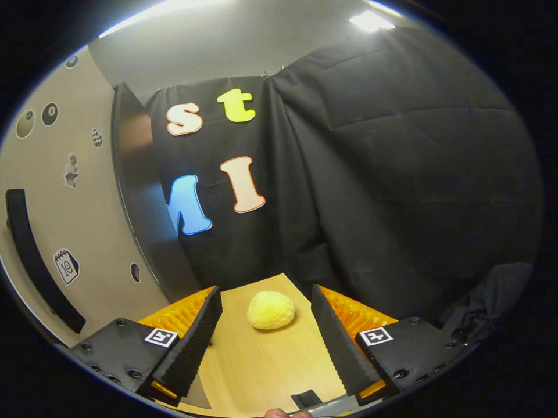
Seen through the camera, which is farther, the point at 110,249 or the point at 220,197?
the point at 220,197

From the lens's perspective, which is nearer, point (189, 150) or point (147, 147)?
point (147, 147)

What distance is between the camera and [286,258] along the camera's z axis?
0.982 m

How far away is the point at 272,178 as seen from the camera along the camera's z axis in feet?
3.045

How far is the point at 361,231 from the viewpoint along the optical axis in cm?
73.6

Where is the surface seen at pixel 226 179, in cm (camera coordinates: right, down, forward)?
(-25.0, -16.0, 84.9)

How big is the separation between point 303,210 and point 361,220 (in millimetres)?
302

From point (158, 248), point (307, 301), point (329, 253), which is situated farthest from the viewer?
point (329, 253)

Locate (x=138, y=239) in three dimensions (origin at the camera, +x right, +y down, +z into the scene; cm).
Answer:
(-29.8, 7.2, 30.6)

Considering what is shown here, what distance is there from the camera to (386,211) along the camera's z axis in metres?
0.635

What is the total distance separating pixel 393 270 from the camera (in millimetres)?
639

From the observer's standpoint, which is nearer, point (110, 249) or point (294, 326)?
point (110, 249)

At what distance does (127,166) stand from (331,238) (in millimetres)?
850

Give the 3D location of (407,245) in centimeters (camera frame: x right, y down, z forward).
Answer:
(50.7, 15.5, 58.7)

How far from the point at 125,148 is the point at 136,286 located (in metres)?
0.346

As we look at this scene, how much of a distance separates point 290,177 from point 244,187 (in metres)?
0.234

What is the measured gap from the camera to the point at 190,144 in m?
0.777

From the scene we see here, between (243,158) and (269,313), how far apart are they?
0.779 meters

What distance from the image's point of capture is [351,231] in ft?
2.529

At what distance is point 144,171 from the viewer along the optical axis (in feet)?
1.405

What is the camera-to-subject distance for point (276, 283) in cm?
83.7

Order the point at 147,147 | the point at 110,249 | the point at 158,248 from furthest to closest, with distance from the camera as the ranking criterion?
1. the point at 147,147
2. the point at 158,248
3. the point at 110,249

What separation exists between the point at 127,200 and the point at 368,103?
84.4cm
